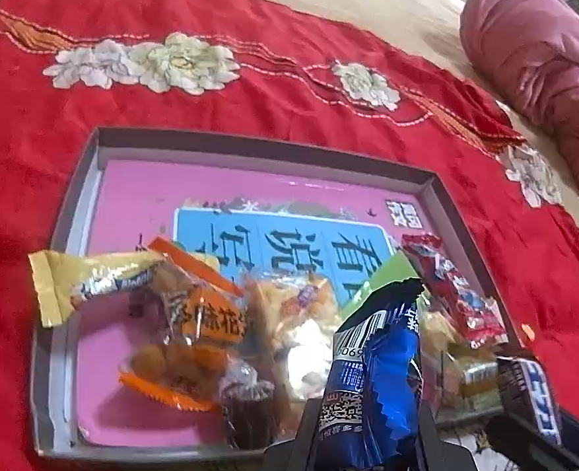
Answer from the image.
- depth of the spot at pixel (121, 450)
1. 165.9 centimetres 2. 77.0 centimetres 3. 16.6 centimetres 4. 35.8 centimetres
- 3
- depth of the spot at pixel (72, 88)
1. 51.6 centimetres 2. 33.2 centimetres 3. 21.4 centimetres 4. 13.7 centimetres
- 2
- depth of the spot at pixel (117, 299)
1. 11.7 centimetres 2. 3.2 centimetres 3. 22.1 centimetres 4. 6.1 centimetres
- 3
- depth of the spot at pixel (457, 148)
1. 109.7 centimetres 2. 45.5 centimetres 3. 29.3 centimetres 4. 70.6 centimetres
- 2
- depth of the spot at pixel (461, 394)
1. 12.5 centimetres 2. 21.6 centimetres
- 2
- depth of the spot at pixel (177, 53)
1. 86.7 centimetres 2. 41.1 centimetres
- 2
